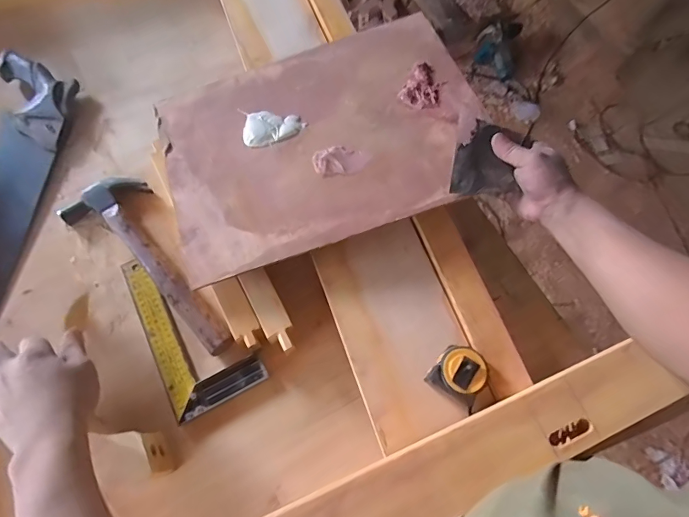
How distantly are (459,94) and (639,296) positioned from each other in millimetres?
359

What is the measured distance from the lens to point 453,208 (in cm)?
64.1

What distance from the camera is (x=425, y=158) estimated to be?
22.53 inches

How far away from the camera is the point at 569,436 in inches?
17.38

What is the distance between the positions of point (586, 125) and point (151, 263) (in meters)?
1.78

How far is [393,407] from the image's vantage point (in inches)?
19.73

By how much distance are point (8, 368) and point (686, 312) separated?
629mm

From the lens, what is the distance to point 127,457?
0.45m

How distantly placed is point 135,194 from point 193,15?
0.39 meters

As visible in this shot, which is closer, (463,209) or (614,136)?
(463,209)

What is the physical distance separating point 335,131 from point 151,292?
13.81 inches

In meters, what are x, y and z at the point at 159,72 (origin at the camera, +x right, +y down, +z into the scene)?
(-0.333, -0.336, 0.759)

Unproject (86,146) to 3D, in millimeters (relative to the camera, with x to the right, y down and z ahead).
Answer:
(-422, -183, 688)

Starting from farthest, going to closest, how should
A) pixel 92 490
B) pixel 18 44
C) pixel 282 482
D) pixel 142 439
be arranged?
1. pixel 18 44
2. pixel 282 482
3. pixel 142 439
4. pixel 92 490

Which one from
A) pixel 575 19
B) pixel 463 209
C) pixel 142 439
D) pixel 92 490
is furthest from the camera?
pixel 575 19

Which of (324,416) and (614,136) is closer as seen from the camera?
(324,416)

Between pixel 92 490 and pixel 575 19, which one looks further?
pixel 575 19

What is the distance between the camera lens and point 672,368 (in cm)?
39.0

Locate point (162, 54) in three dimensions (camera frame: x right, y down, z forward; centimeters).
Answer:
(-33.4, -37.4, 76.9)

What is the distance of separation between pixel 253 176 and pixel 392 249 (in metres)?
0.22

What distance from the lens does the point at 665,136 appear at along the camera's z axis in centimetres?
169.2

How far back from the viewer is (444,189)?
545 mm

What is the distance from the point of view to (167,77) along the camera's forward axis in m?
0.76
